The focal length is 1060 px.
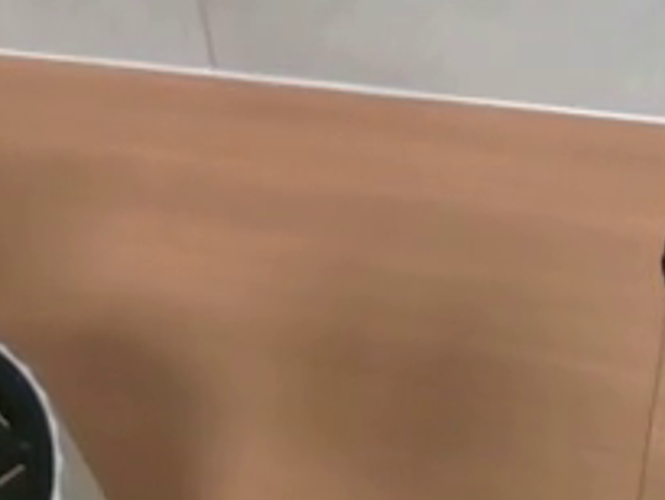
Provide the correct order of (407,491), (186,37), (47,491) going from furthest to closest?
(186,37), (407,491), (47,491)

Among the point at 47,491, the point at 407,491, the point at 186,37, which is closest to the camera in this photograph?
the point at 47,491

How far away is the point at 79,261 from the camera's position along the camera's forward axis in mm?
660

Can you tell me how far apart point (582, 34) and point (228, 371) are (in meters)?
0.301

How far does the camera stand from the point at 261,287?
0.628m

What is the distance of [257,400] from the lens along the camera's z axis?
57.0cm

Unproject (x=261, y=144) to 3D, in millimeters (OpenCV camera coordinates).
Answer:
(-50, -72, 725)

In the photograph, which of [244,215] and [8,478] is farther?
[244,215]

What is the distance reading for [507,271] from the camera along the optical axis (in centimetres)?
62.2

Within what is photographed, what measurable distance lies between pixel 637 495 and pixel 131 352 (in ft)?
0.906

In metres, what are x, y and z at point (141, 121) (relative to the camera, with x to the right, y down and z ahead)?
(-0.139, -0.093, 0.756)

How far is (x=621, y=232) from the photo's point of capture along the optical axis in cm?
63.9

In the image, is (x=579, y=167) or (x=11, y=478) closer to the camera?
(x=11, y=478)

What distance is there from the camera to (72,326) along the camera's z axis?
621 mm

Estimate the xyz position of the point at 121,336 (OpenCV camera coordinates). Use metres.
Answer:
(-0.124, 0.050, 0.611)

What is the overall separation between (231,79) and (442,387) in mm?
317

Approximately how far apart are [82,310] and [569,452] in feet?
0.943

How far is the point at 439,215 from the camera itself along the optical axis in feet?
2.158

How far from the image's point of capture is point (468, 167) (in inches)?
27.01

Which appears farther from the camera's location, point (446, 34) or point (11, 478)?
point (446, 34)

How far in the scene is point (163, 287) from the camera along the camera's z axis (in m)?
0.637

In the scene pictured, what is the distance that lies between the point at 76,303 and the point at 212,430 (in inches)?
5.30

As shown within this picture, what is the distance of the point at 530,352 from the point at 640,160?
168 mm
